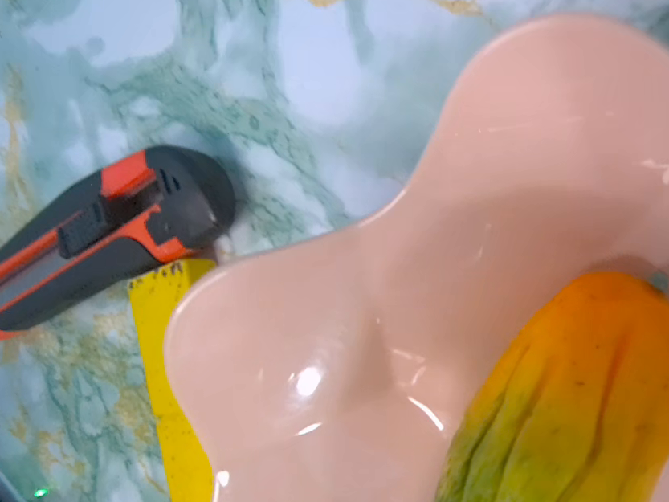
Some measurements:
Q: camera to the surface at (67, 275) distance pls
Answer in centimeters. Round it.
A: 25 centimetres
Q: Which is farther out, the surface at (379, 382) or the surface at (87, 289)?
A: The surface at (87, 289)
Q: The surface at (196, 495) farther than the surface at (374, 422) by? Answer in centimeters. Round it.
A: 5 centimetres
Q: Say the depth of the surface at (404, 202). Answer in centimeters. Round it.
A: 12 centimetres
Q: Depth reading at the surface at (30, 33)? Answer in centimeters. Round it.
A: 29 centimetres
